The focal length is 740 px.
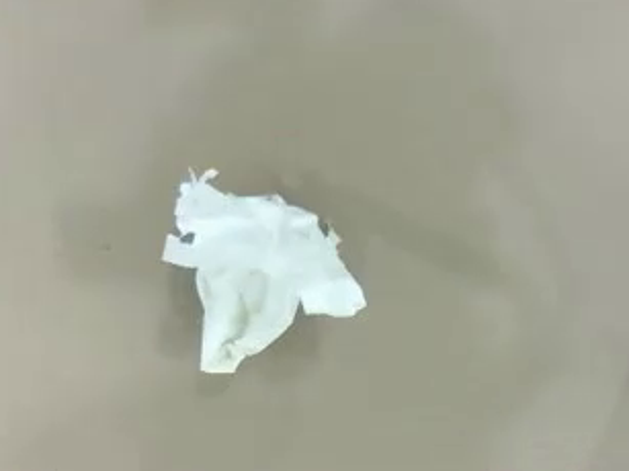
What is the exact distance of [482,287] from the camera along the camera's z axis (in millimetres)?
276

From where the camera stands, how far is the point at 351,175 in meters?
0.265

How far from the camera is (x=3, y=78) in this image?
253 mm

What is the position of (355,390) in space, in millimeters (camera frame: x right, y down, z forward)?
(16, 60, 287)

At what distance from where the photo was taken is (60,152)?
0.261m

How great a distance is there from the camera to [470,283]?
0.904ft

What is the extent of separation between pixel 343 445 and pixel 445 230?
0.097 meters

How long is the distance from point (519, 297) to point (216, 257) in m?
0.117

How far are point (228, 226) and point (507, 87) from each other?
11.0cm

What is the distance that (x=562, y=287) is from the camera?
0.276 metres

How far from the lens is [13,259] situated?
0.888 ft

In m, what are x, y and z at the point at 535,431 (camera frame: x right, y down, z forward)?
(0.092, 0.080, 0.293)

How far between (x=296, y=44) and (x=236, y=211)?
0.208 feet

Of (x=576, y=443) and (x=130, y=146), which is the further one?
(x=576, y=443)

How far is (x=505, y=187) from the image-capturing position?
266 millimetres

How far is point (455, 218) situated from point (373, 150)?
3.9 centimetres

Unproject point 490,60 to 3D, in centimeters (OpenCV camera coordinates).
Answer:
(6.2, -6.3, 25.5)

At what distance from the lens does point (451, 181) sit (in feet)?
0.871

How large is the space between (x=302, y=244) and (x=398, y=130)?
2.18 inches

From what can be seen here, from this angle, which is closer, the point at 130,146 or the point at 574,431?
the point at 130,146
